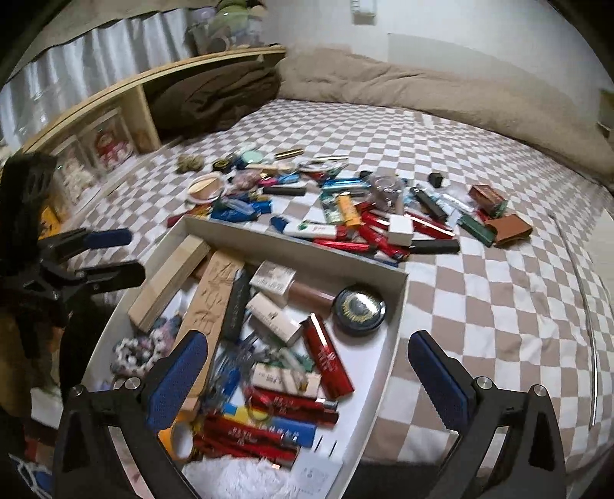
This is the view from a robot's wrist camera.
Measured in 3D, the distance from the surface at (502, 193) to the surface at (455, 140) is 30.9 centimetres.
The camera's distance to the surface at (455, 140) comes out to 57.6 centimetres.
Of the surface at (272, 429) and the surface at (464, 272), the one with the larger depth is the surface at (464, 272).
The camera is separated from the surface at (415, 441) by 14.4 centimetres.
